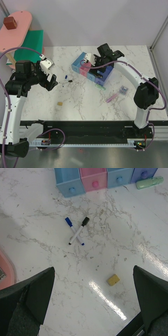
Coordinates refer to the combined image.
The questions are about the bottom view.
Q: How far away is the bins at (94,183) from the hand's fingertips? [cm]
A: Measured at the fingertips, my distance to the bins at (94,183) is 34.7 cm.
